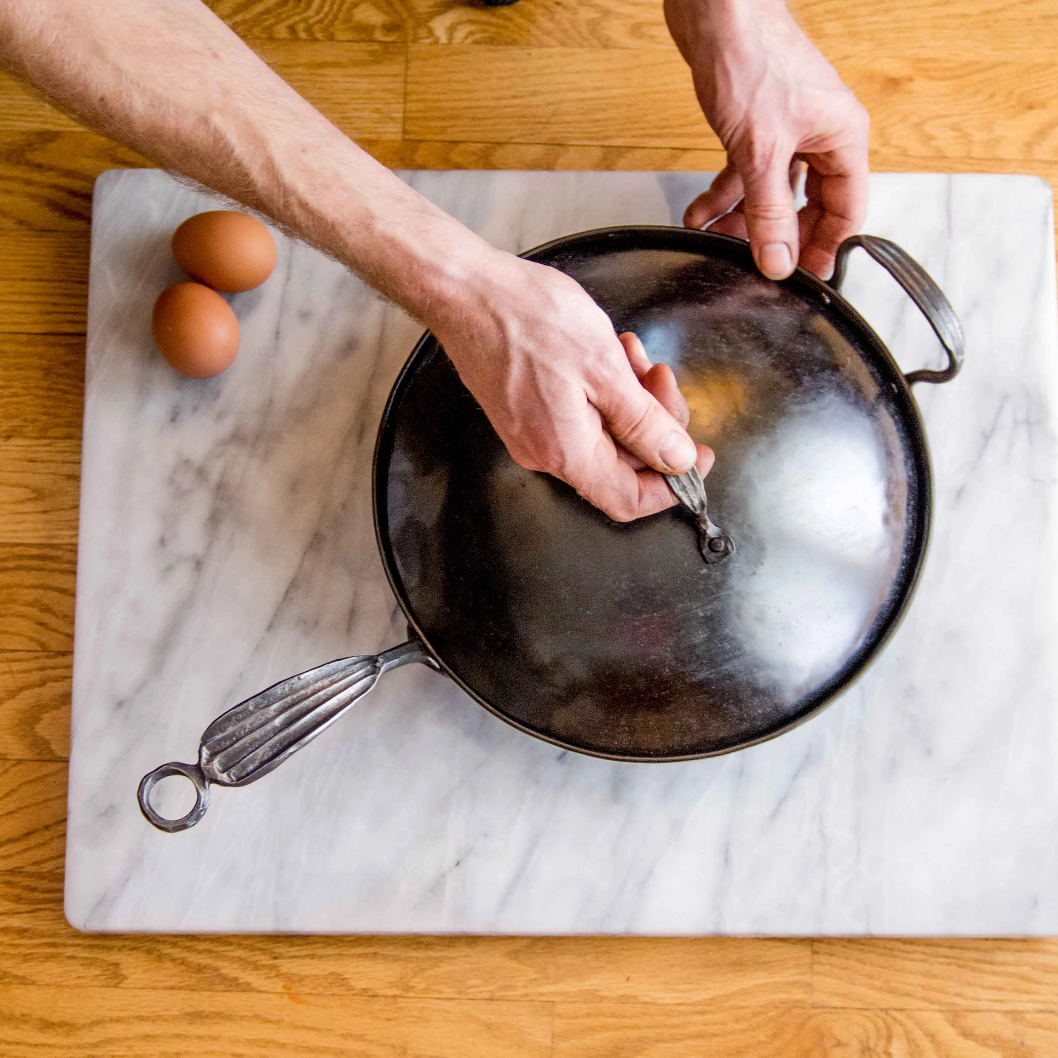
the pan lid at (651, 580) breadth	10.3 inches.
the forged pan handle at (275, 728) real-world length	6.3 inches.
Euclidean the forged pan handle at (275, 728)–the pan lid at (651, 580)	8.0 inches.
the handle ring loop at (165, 774) to the pan rim at (900, 394) straight line	16.3 inches.
